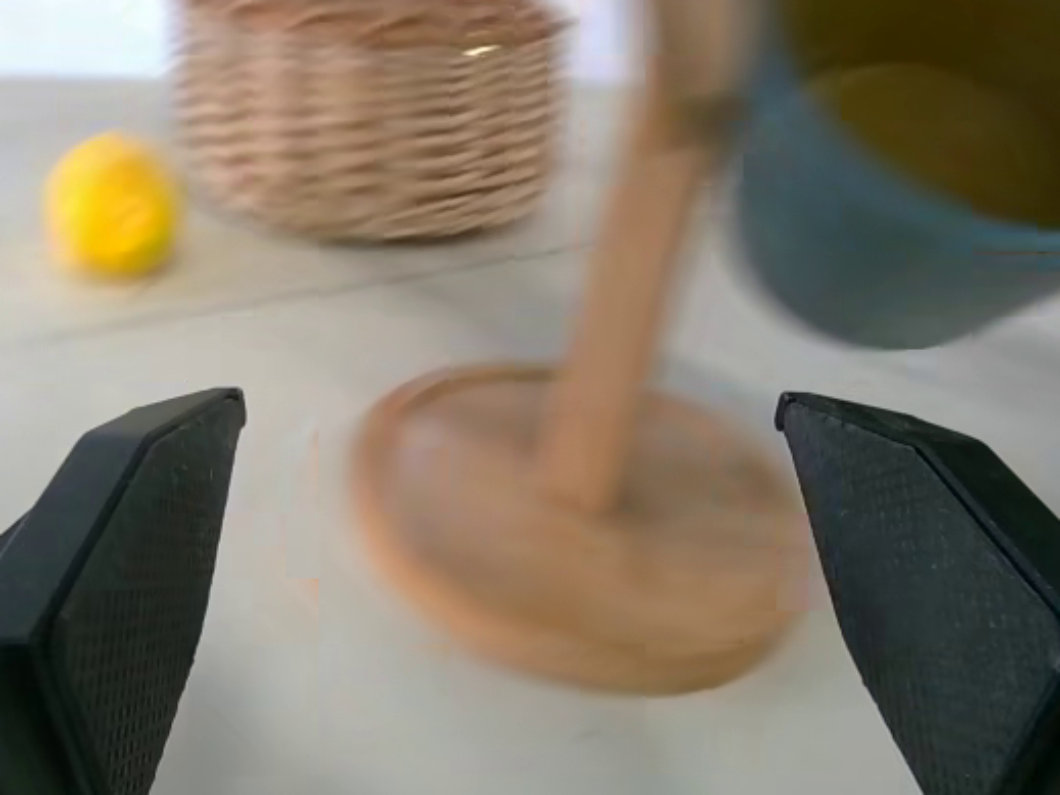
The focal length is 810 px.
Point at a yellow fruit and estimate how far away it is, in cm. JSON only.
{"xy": [111, 191], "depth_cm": 31.1}
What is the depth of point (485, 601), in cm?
18.9
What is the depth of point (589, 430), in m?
0.209
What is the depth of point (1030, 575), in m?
0.063
